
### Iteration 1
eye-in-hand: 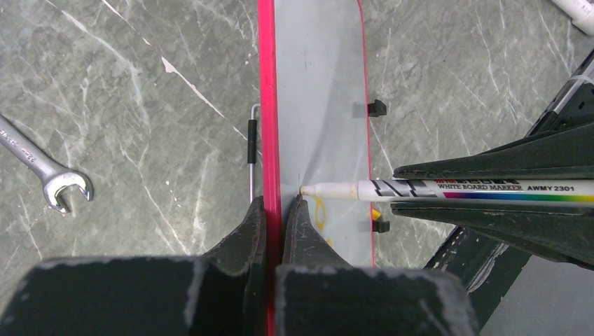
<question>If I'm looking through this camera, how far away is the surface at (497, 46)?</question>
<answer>461 mm.</answer>
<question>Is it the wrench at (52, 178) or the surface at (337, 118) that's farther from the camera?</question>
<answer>It's the wrench at (52, 178).</answer>
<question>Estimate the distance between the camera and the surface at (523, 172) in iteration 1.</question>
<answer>Depth: 101 mm.</answer>

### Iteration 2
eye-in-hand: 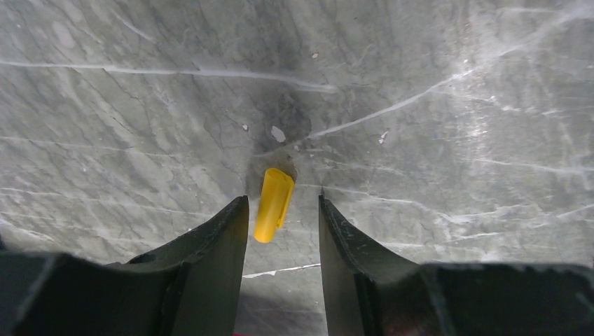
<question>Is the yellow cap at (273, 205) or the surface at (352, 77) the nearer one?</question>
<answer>That's the surface at (352, 77).</answer>
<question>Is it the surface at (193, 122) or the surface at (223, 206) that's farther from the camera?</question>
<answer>The surface at (223, 206) is deeper.</answer>
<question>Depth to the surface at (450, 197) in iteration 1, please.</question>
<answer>About 121 mm.</answer>
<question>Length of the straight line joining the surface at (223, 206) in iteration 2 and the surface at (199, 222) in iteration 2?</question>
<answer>Roughly 20 mm.</answer>

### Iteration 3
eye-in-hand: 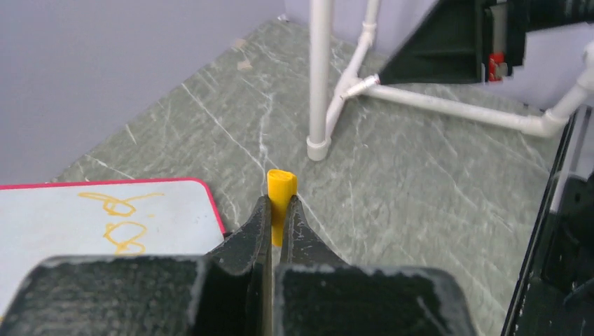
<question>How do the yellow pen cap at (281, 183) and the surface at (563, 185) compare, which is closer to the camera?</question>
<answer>The yellow pen cap at (281, 183), by the look of it.</answer>

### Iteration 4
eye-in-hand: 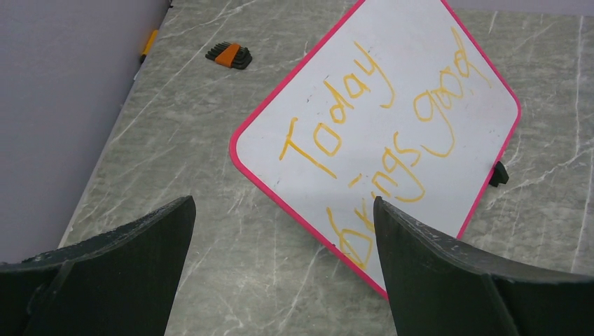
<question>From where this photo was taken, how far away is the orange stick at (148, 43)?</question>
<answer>Around 591 mm.</answer>
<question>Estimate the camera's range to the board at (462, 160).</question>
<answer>The depth is 376 mm.</answer>
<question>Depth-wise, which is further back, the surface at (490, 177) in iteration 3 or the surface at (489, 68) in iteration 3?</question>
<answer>The surface at (490, 177) in iteration 3 is the more distant one.</answer>
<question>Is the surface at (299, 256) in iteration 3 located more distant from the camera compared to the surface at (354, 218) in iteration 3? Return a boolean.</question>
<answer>false</answer>
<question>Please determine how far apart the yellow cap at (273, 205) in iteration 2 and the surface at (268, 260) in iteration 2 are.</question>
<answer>Just about 47 mm.</answer>
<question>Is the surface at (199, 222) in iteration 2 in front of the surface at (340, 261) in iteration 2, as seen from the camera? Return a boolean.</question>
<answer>false</answer>
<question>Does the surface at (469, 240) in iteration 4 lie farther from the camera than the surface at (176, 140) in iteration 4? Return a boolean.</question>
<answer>false</answer>
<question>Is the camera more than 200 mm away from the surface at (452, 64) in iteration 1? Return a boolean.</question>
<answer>true</answer>
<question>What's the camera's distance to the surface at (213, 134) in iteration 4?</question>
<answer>469 mm from the camera.</answer>
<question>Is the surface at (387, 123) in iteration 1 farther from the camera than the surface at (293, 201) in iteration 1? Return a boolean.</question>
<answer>true</answer>
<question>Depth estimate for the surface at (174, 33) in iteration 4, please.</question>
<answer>Depth: 569 mm.</answer>
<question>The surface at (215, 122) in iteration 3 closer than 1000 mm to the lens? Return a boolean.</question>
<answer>true</answer>
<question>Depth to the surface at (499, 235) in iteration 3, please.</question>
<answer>I'd estimate 436 mm.</answer>
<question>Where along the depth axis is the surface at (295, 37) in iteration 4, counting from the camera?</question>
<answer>It's 552 mm away.</answer>
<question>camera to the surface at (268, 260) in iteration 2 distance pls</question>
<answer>179 mm, roughly.</answer>
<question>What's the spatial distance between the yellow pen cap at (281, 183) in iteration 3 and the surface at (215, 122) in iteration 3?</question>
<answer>It's about 496 mm.</answer>
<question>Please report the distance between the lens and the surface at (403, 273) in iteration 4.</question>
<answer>Roughly 105 mm.</answer>
